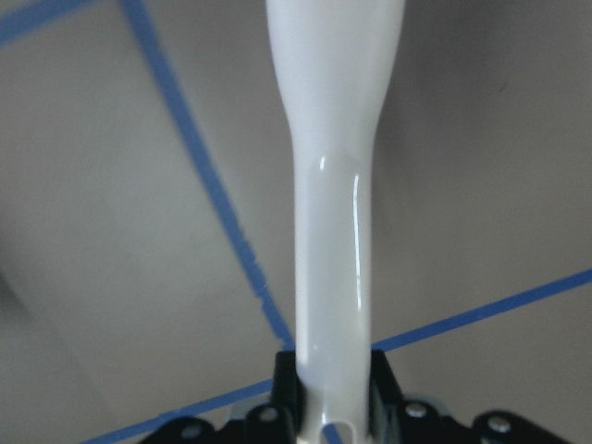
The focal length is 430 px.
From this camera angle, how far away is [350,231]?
5.17 inches

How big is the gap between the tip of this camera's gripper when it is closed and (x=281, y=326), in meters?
0.11

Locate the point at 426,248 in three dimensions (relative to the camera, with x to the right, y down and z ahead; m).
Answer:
(0.075, 0.014, 0.248)

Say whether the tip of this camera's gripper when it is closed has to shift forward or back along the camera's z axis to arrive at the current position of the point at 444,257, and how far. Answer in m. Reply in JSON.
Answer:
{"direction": "forward", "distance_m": 0.091}

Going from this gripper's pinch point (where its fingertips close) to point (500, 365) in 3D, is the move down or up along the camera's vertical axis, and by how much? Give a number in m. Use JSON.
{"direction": "down", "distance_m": 0.038}

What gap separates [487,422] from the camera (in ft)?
0.35

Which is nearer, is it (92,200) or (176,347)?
(92,200)

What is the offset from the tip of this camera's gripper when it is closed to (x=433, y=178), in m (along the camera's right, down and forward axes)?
(0.061, -0.082, 0.070)

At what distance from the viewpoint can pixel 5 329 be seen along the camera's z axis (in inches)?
10.03

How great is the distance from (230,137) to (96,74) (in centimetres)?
6.8

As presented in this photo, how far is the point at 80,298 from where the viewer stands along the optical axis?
24.9cm

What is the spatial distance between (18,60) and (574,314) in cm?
34.3

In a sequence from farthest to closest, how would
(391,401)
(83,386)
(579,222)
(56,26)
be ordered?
(83,386) > (579,222) > (56,26) > (391,401)

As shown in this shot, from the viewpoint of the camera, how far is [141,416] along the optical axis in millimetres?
292

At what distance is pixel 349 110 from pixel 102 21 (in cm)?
13.3

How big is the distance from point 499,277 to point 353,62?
18.9cm

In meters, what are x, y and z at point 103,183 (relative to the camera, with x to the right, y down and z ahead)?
(-0.100, -0.021, 0.222)

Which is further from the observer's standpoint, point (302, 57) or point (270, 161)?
point (270, 161)

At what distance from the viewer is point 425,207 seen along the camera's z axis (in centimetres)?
23.8

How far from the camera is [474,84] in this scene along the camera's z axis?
0.693 feet

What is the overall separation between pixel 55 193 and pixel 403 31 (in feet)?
0.63

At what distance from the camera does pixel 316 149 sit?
12.9cm

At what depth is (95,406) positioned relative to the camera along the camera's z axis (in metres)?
0.28

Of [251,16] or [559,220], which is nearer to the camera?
[251,16]

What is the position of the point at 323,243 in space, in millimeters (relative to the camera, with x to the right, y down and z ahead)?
(8, 6, 131)

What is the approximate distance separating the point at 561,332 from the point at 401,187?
0.15m

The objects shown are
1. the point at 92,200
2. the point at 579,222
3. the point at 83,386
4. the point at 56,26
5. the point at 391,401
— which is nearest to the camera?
the point at 391,401
